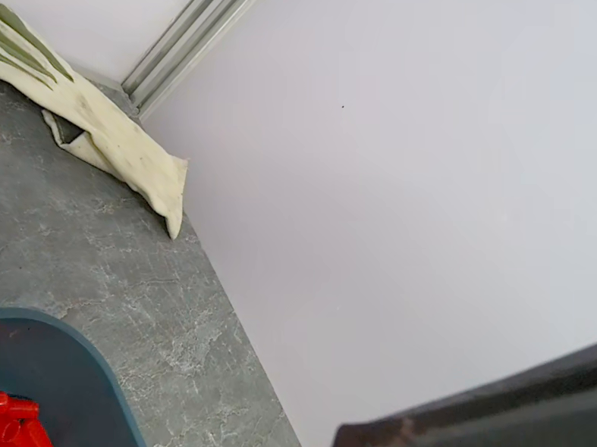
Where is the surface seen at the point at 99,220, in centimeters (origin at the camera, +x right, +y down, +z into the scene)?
(-17.4, -0.2, 43.0)

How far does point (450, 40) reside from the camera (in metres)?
0.558

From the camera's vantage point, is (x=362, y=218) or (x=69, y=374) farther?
(x=362, y=218)

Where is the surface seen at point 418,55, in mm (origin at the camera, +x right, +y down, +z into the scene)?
(113, -151, 568)

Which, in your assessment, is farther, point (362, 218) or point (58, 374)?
point (362, 218)

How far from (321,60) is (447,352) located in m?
0.320

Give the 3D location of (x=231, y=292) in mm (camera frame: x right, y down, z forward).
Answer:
(-80, 78, 595)

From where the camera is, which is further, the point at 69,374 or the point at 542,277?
the point at 542,277

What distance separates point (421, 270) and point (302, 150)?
0.586ft

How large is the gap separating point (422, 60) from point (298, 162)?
6.00 inches

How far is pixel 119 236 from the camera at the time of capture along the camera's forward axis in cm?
44.3

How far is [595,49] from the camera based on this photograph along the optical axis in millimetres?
516

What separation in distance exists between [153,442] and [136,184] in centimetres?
23.9

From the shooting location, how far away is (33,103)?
448mm

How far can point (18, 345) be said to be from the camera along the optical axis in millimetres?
238

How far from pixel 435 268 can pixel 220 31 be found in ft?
1.178

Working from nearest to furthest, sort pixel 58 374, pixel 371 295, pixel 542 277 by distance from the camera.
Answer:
pixel 58 374 < pixel 542 277 < pixel 371 295

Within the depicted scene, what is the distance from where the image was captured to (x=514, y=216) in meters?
0.526

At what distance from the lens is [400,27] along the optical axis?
575 mm

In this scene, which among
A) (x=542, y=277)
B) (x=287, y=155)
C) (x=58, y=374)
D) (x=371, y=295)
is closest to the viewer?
(x=58, y=374)

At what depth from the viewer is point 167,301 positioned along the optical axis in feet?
1.471

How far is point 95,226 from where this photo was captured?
42.1 centimetres

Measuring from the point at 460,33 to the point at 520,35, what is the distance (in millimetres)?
51
